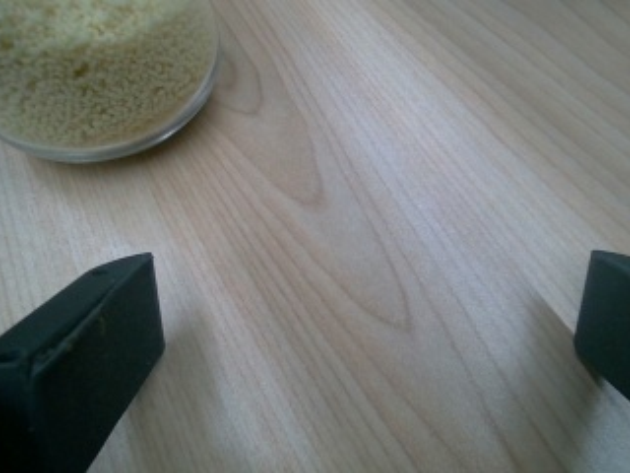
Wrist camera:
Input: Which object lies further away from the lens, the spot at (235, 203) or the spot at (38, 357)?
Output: spot at (235, 203)
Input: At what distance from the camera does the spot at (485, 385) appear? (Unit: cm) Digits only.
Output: 10.8
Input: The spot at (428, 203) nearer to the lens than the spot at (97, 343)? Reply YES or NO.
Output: NO
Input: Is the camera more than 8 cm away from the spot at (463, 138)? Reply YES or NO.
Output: YES
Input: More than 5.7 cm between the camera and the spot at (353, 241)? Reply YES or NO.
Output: YES
